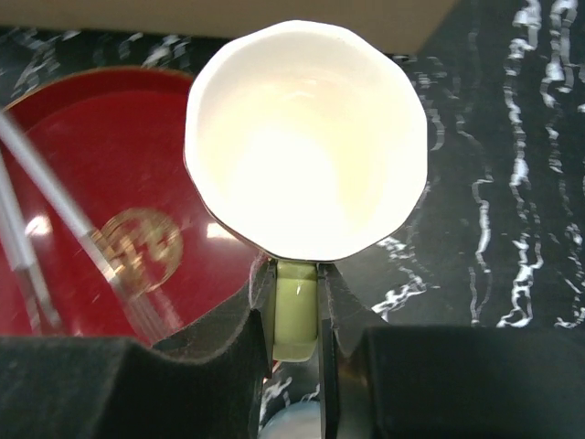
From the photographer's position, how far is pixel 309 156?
0.456 ft

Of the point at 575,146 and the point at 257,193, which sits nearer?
the point at 257,193

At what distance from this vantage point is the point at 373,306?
1.140 feet

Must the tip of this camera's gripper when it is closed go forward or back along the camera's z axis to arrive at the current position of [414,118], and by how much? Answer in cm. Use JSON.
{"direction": "back", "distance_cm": 2.2}

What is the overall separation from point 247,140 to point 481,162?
0.982ft

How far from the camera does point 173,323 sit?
0.34m

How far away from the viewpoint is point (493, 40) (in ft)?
1.24

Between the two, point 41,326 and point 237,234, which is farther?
point 41,326

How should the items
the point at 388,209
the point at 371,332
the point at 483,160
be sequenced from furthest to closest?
the point at 483,160 → the point at 388,209 → the point at 371,332

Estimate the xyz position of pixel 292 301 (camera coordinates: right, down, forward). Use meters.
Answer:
(0.000, 0.027, 0.132)

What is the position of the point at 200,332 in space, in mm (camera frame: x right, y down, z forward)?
(-19, 23, 82)

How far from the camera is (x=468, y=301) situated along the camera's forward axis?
1.147ft

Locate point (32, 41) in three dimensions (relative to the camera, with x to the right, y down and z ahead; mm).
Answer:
(-231, -158, 366)

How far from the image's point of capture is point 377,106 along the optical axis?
0.13m

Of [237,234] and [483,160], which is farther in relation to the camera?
[483,160]

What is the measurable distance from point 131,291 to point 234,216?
0.25m

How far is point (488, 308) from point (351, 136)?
28.7 cm

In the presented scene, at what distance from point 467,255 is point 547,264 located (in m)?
0.08

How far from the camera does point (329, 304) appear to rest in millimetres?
98

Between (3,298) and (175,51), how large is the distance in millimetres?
255

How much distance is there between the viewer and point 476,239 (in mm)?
356

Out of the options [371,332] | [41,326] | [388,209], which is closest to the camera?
[371,332]

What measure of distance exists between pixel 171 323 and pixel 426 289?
8.83 inches

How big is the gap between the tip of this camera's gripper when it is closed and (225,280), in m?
0.21

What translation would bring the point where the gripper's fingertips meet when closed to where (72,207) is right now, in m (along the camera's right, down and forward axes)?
(-0.171, -0.029, 0.166)

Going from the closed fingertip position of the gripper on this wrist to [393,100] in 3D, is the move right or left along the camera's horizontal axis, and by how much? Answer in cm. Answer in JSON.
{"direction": "right", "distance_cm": 3.2}

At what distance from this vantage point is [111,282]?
13.38 inches
